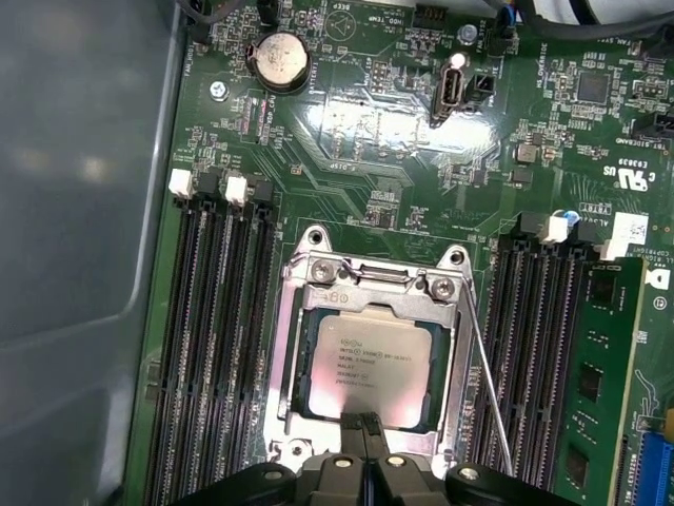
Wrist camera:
> Find the real distance, not the image one, between the thin metal locking lever at pixel (490, 391) and the grey case wall at pixel (75, 211).
Approximately 15.6 cm
> i need the depth for the point at (354, 288)
Approximately 15.8 cm
> the depth at the green card at pixel (610, 368)?
Approximately 13.8 cm
